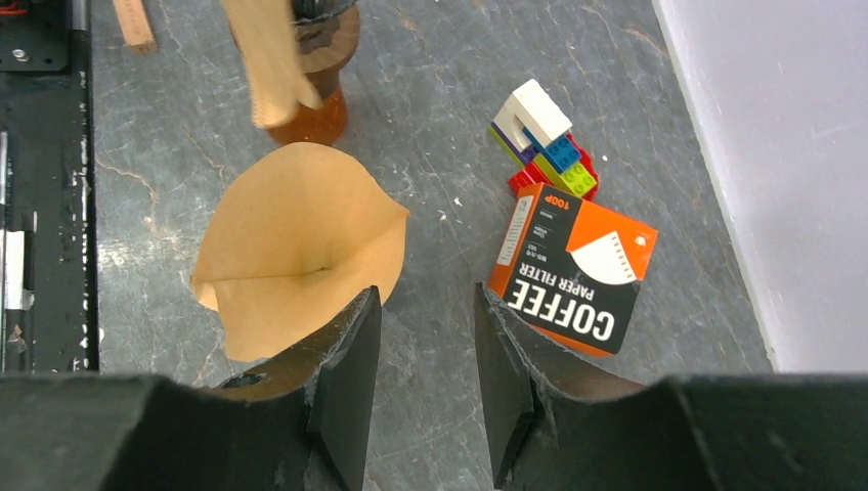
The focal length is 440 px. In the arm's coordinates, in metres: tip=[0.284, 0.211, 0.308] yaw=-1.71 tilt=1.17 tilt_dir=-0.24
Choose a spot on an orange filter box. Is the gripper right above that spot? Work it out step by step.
Orange filter box: pixel (573, 256)
Spot straight below the gripper: (358, 342)
Gap right in the picture ≈ 0.195 m
Gap up in the picture ≈ 0.081 m
Picture right, in the arm's axes = (cos(yaw), sin(yaw)) = (cos(-1.71), sin(-1.71)) = (-0.139, -0.990)
Picture up, in the arm's axes = (-sin(yaw), cos(yaw)) = (0.990, -0.139)
Move = gap right · picture right + gap up · picture up = 0.195 · (-0.139, -0.990) + 0.081 · (0.990, -0.139) = (0.053, -0.204) m
Goal = tip + move = (0.284, 0.211) + (0.053, -0.204) = (0.337, 0.007) m
Distance to move = √(0.053² + (-0.204)²) = 0.211 m
Lined up (within 0.02 m)? 0.211 ≥ 0.02, so no
